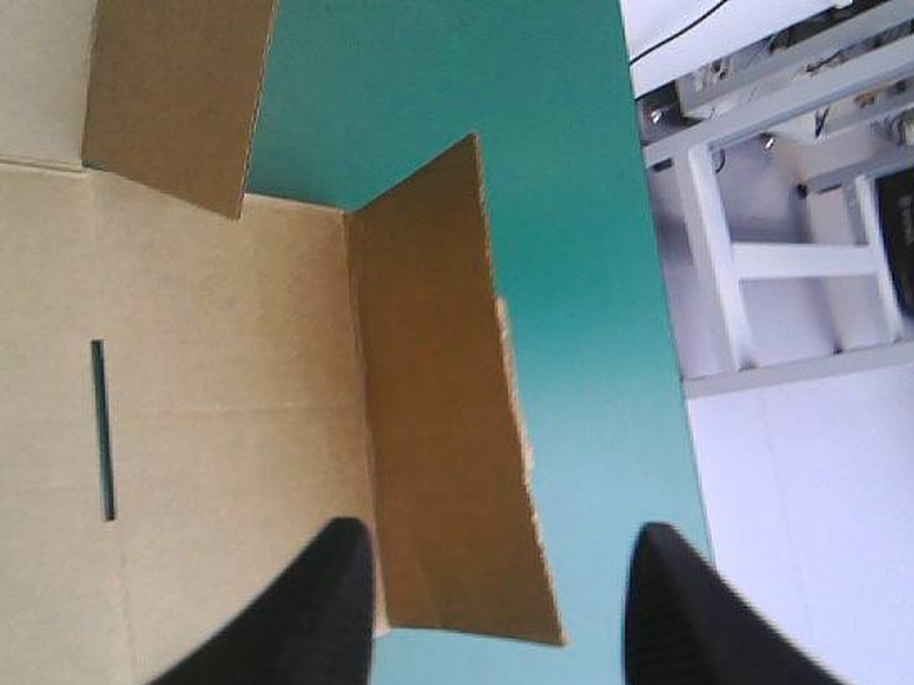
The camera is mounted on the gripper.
Measured against the teal-green cover seen at (x=378, y=84), the box seen at (x=196, y=385) falls to the left in the image.
The answer for where the teal-green cover seen at (x=378, y=84) is vertically in the image relative to the box seen at (x=196, y=385) is up.
